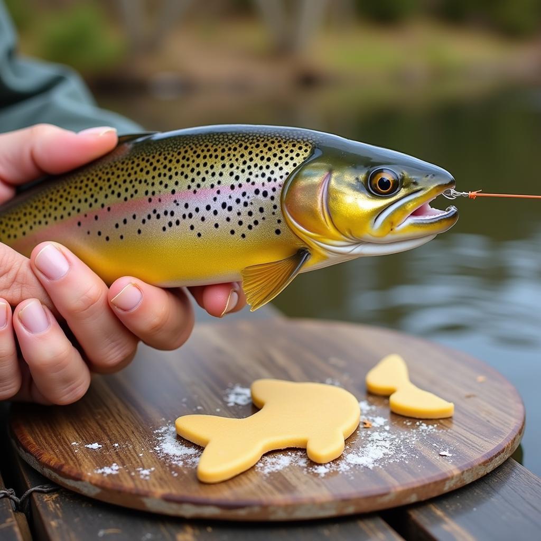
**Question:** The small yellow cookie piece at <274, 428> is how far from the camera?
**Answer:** 0.453 m

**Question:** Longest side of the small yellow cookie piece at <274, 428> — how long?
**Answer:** 0.077 m

